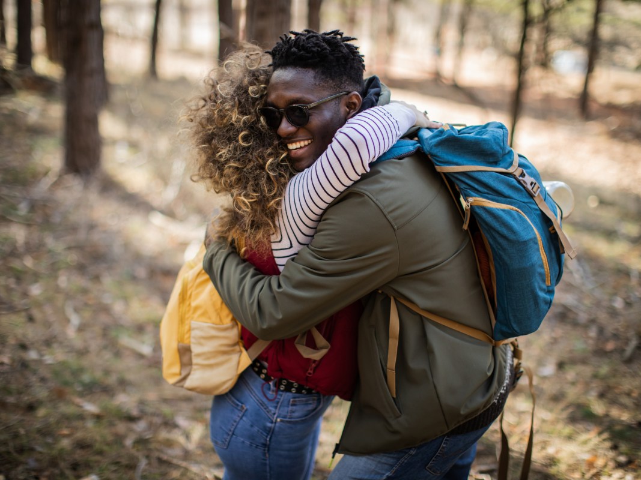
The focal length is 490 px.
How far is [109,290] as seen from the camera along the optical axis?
4.98 meters

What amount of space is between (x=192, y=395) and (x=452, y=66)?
28321 mm

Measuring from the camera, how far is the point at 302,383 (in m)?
1.86

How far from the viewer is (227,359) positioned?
192 cm

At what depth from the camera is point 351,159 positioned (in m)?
1.49

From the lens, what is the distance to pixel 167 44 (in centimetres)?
2551

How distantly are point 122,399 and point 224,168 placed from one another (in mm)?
2537

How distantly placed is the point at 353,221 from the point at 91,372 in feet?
10.4

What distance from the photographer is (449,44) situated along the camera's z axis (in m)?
33.3

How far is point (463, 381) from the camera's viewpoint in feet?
5.37

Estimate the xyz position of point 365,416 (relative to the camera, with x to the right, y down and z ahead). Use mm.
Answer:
(161, 630, 1767)

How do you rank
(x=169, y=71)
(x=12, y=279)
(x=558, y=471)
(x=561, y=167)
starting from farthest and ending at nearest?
(x=169, y=71)
(x=561, y=167)
(x=12, y=279)
(x=558, y=471)

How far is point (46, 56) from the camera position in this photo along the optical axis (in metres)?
13.8

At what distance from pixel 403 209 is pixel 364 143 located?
0.24 metres

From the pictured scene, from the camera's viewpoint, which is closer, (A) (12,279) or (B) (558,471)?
(B) (558,471)

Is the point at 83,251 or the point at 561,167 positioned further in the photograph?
the point at 561,167

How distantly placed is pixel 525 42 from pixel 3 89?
925 centimetres

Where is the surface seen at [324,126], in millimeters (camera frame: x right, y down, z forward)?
(13, -416, 1816)

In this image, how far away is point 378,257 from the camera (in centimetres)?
152

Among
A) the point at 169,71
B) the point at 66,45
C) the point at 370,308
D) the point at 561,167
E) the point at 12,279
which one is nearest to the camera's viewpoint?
the point at 370,308

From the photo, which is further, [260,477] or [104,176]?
[104,176]

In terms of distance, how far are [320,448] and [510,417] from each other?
1384 millimetres

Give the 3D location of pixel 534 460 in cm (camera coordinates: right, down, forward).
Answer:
(132, 136, 304)
